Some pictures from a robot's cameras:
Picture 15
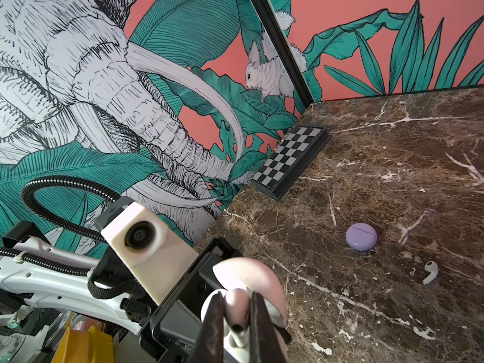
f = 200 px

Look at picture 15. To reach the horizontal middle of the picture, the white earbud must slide left.
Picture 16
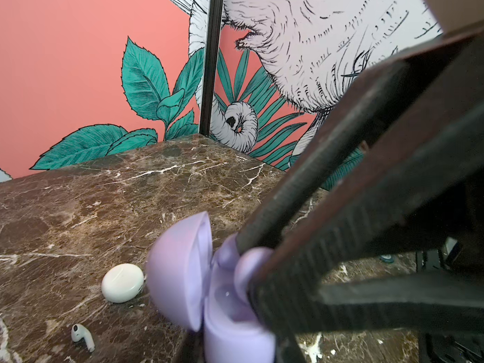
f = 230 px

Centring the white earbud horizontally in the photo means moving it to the right.
